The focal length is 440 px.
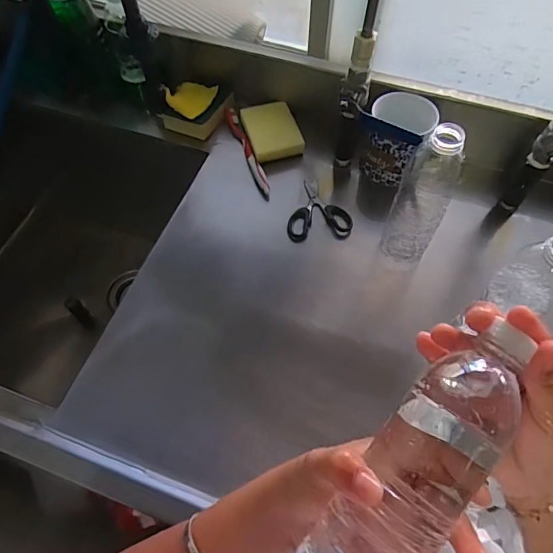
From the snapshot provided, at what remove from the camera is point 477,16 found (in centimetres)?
60.8

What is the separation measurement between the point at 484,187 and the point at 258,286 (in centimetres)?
40.3

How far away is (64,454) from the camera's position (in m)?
0.49

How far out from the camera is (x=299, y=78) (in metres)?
0.70

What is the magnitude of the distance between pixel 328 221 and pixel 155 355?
0.30 m

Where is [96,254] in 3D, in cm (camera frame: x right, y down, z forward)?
(-44.2, -5.5, 108.3)

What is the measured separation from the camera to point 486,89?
2.236 ft

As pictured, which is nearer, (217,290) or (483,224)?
(217,290)

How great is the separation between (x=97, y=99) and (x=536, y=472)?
796 millimetres

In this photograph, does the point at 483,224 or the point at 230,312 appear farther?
the point at 483,224

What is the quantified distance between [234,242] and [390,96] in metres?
0.30

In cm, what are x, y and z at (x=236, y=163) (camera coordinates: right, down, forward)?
(-6.1, -17.4, 68.0)

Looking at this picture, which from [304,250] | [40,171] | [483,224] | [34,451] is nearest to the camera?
[34,451]

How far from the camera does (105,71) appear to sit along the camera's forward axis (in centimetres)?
73.0

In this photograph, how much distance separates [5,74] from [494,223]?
2.770 feet

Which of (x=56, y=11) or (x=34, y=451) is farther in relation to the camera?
(x=56, y=11)

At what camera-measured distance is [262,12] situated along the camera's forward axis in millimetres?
733

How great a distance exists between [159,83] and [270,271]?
14.04 inches

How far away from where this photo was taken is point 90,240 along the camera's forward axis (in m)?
1.07

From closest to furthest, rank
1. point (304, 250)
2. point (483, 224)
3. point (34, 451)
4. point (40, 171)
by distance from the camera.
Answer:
point (34, 451), point (304, 250), point (483, 224), point (40, 171)

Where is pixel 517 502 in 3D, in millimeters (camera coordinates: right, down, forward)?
(158, 148, 290)

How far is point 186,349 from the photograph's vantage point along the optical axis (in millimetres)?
551

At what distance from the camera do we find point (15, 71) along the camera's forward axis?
29.92 inches
